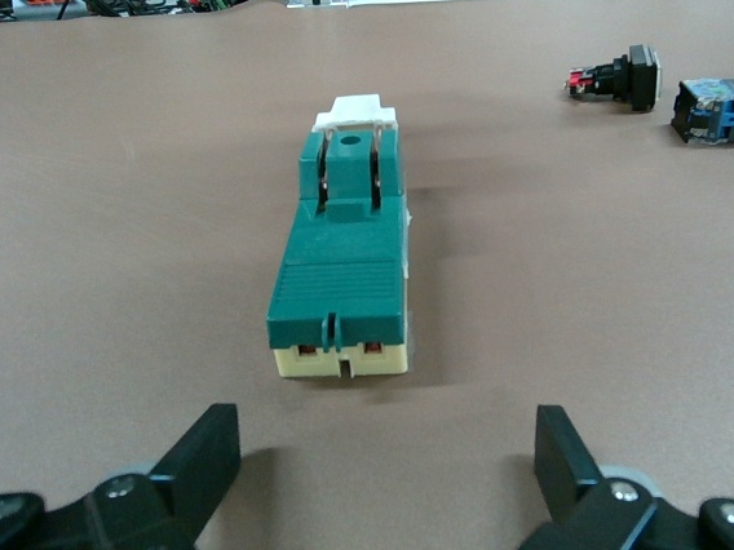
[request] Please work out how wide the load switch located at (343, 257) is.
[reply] 4.4 centimetres
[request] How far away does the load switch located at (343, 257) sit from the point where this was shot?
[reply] 17.8 centimetres
